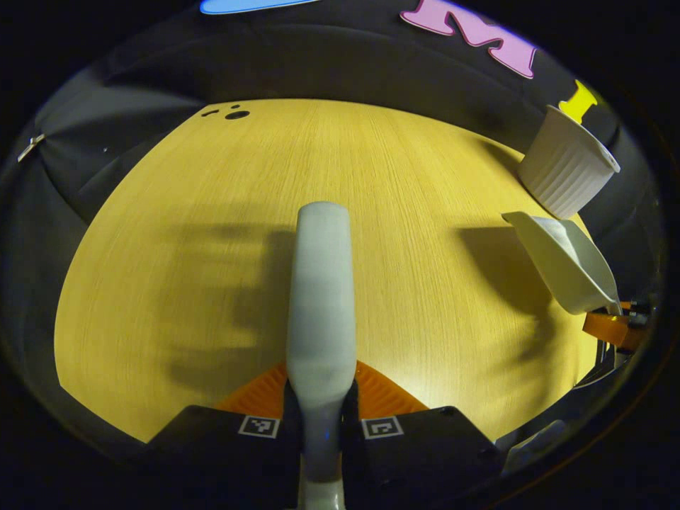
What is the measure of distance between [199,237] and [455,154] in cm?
44.9

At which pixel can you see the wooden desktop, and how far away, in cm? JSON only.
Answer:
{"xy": [205, 212], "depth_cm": 21.2}

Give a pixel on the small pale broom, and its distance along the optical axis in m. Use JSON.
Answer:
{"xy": [320, 297], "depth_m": 0.112}

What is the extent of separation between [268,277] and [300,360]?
10.4 cm

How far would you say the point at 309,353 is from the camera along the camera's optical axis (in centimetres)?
9.8

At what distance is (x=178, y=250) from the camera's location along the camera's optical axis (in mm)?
183

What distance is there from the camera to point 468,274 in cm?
21.5

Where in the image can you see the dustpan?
(562, 262)

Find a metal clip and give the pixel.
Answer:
(31, 146)

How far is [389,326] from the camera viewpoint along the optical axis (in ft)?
0.576

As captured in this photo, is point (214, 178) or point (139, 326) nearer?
point (139, 326)

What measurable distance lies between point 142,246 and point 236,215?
119mm

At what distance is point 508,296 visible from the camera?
20.7cm

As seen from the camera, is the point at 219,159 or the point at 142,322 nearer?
the point at 142,322

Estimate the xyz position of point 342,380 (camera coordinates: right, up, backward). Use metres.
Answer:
(0.003, -0.068, -0.093)

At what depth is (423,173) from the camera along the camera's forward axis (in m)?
0.299

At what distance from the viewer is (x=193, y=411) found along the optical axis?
54 mm

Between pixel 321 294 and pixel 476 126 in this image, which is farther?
pixel 476 126

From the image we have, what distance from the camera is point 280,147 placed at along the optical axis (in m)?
0.292

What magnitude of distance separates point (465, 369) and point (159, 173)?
47.1 cm

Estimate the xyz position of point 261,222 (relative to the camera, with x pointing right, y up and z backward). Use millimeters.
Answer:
(-78, 38, -214)
